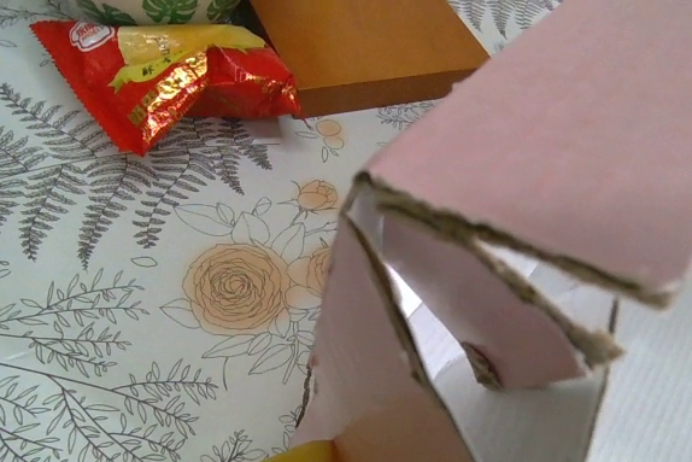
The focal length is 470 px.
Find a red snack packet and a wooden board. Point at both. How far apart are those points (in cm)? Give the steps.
Red snack packet: at (141, 77), depth ≈ 18.2 cm
Wooden board: at (358, 54), depth ≈ 24.0 cm
Offset in the image plane ≈ 9.2 cm
Depth offset = 24.0 - 18.2 = 5.8 cm
Straight-line distance = sqrt(offset in the image plane^2 + depth offset^2) = sqrt(9.2^2 + 5.8^2) = 10.9 cm
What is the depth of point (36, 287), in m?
0.165
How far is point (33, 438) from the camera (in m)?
0.143
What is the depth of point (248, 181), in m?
0.208
